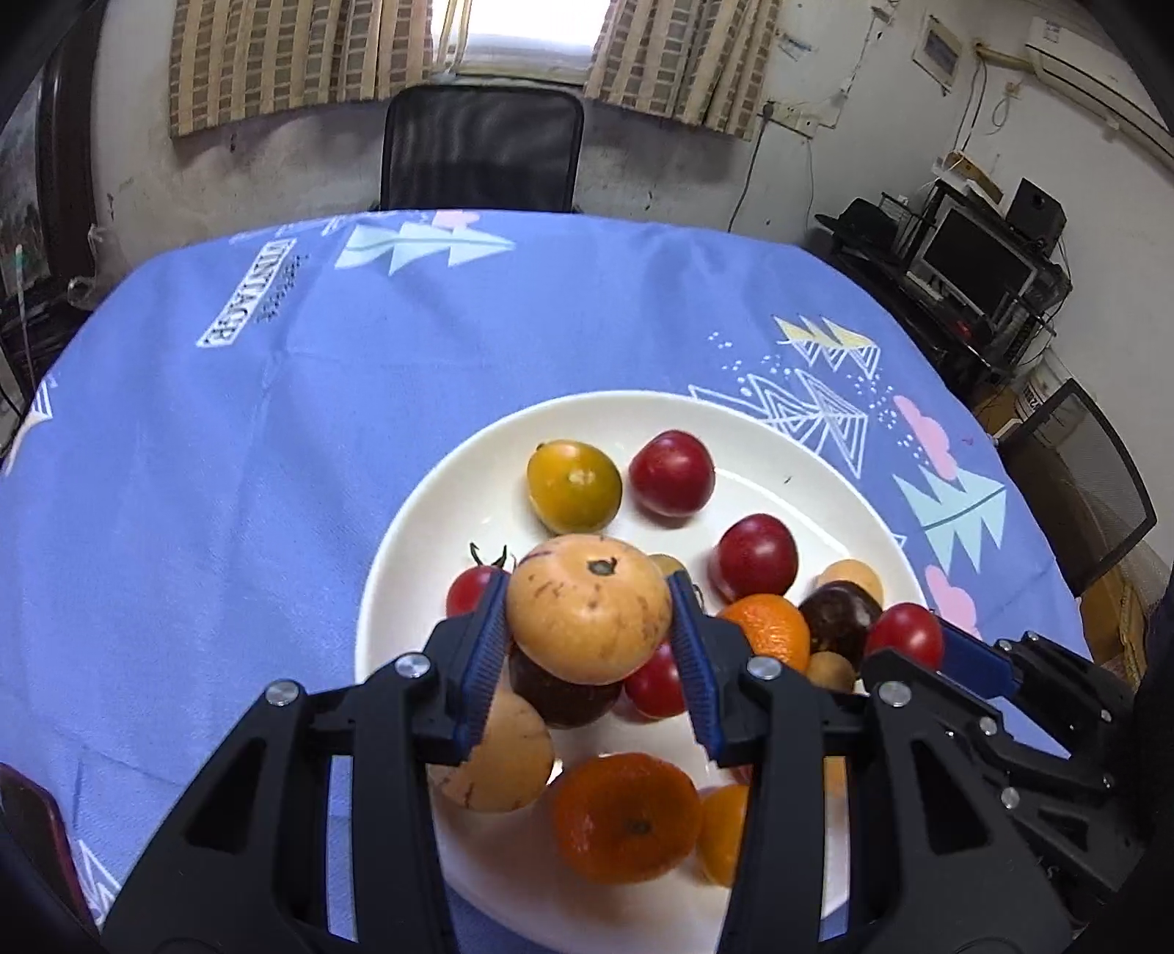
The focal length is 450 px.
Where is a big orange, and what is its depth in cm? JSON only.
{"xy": [776, 630], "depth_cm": 14.1}
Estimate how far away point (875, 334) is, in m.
0.41
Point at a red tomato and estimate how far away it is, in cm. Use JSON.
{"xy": [907, 627], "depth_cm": 11.3}
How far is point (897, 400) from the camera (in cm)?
34.9
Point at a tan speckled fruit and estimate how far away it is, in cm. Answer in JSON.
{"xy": [588, 604], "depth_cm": 9.6}
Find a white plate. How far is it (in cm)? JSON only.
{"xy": [511, 846], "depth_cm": 10.8}
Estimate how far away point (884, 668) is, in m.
0.10
